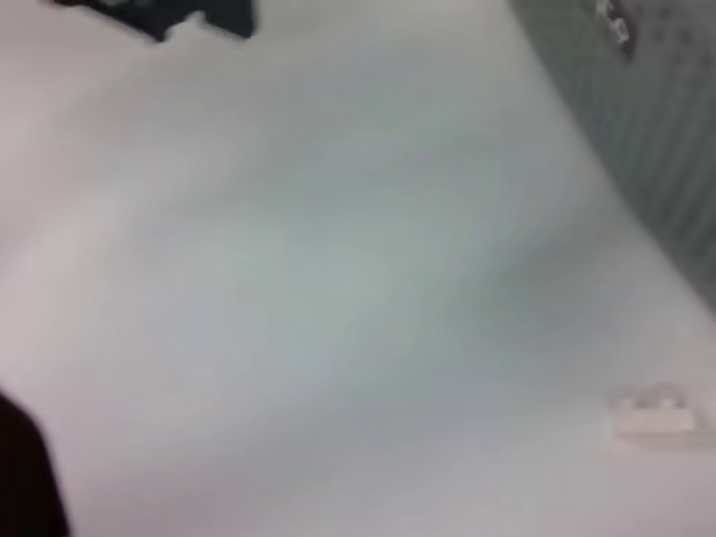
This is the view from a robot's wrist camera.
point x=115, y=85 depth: 44 centimetres
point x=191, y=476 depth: 34 centimetres
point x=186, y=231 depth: 39 centimetres
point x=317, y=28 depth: 41 centimetres
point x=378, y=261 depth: 36 centimetres
